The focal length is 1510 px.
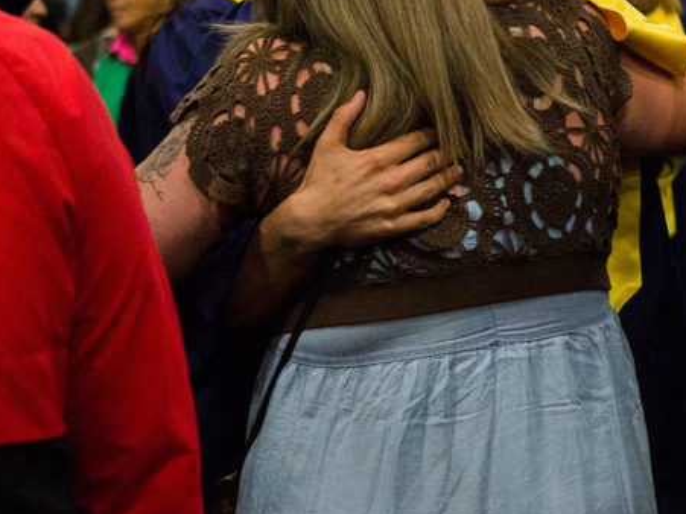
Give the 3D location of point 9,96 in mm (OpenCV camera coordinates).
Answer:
(-312, -151, 1439)

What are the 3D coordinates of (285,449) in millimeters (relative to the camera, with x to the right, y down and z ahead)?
(-69, 233, 1862)

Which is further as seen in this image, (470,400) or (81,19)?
(81,19)

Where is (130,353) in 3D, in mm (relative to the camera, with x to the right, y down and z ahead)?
(-218, 98, 1580)

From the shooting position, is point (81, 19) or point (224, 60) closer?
point (224, 60)

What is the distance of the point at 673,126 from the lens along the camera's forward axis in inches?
85.3

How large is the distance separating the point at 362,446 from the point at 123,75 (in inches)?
122

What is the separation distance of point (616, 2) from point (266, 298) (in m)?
0.86

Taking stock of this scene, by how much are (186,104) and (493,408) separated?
0.53m

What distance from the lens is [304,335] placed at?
6.18 feet

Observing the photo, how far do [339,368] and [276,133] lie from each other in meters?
0.30

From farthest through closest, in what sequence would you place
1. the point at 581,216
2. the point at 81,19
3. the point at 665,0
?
1. the point at 81,19
2. the point at 665,0
3. the point at 581,216

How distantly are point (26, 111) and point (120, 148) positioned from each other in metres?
0.15

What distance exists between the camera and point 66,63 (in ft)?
4.99

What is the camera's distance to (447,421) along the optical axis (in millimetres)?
1804

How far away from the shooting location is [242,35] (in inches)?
75.6

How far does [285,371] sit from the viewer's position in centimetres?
190

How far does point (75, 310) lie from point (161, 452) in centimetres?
18

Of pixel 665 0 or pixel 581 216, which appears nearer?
pixel 581 216

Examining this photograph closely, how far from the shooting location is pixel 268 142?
184 centimetres

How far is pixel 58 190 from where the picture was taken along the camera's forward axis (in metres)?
1.47

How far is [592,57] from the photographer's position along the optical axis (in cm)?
199

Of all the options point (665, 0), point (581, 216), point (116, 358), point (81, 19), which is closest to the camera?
point (116, 358)
